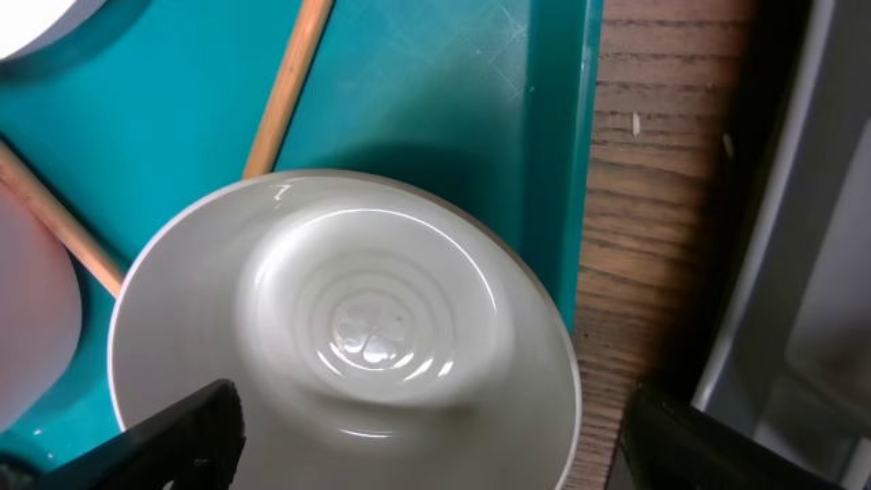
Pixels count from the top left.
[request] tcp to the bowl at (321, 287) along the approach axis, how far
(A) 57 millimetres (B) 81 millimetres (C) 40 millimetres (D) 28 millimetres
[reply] (A)
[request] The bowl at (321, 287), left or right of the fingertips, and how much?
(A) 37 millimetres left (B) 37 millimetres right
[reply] (A)
